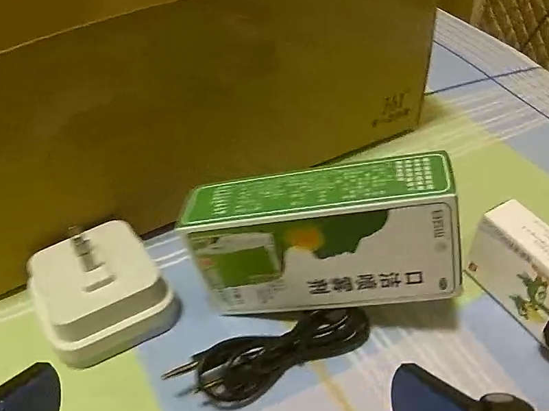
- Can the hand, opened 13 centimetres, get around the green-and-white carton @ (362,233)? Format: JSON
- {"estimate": true}
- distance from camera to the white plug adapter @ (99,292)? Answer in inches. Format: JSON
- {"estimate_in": 8.8}
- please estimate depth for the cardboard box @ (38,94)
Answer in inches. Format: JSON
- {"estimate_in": 7.8}
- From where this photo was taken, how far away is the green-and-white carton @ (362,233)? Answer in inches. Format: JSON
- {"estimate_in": 7.6}
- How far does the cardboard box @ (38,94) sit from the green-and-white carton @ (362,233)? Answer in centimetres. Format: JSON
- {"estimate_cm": 14.4}
